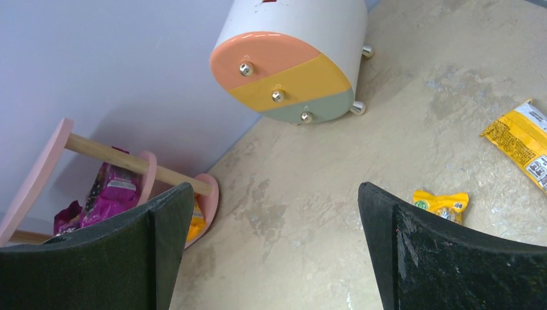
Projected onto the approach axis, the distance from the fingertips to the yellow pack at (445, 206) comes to 9 centimeters.
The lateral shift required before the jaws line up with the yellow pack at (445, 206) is 21 centimeters right.
